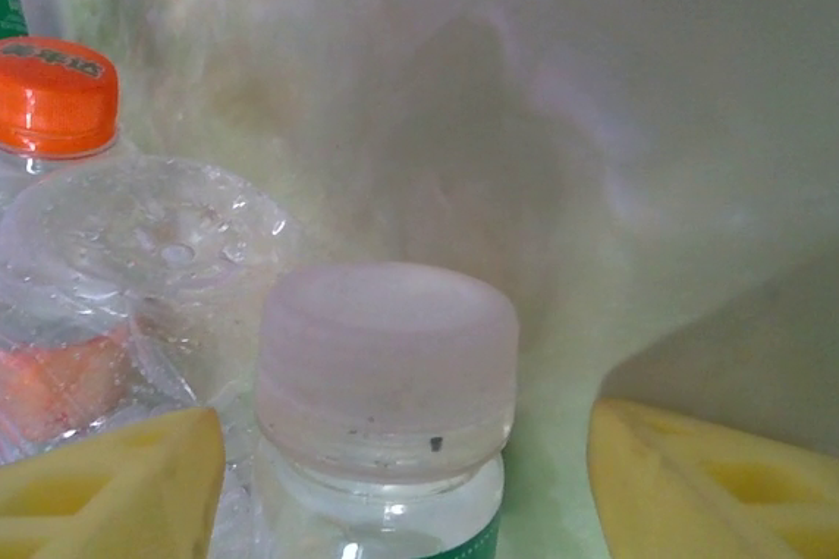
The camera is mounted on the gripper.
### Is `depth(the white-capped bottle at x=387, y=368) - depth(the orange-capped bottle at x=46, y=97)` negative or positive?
negative

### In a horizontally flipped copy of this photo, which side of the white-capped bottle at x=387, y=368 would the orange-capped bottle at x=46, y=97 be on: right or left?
right

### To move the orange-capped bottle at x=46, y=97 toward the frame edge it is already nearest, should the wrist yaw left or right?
right

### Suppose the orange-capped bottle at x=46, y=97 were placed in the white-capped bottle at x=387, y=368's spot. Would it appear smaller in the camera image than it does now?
no

